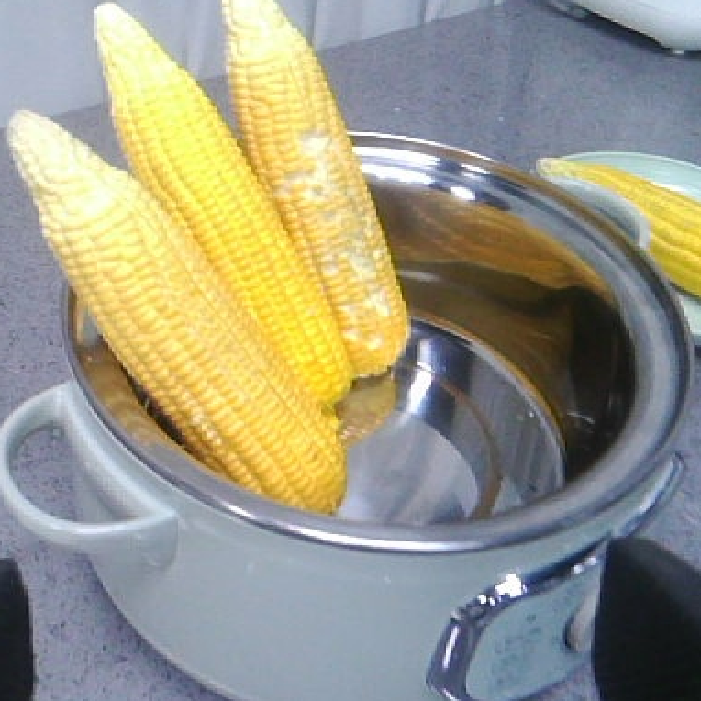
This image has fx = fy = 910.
If someone wants to set a spoon beside the corn on the side opposite the gripper, which side, left or right, in the camera's view should they use?

left

If the gripper must move toward the corn, should it shift left or right in this view?

left

